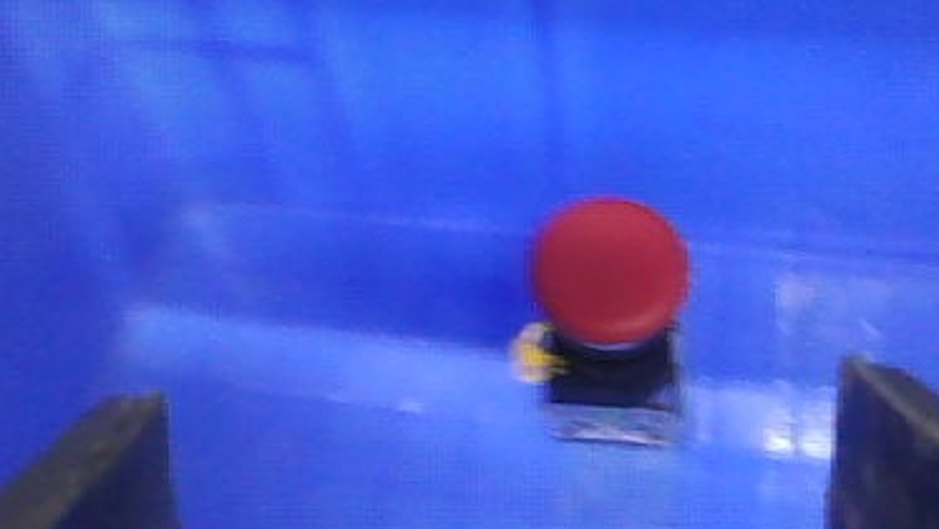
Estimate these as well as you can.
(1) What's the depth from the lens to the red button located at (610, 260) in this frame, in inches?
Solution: 11.1 in
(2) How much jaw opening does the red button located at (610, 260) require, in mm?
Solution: 35 mm
